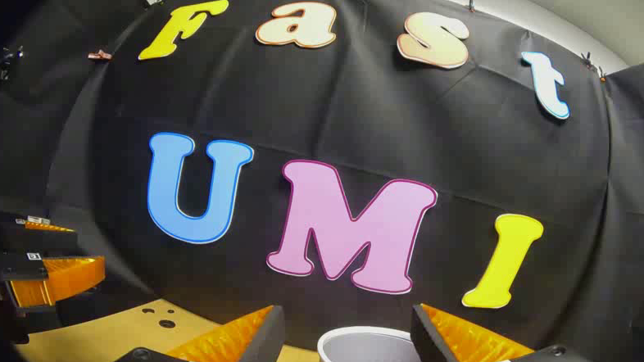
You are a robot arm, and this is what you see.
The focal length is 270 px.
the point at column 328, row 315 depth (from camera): 53 centimeters
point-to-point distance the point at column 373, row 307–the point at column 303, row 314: 17 centimeters
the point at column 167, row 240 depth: 58 centimeters
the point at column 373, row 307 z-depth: 52 centimeters
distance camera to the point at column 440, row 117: 50 centimeters
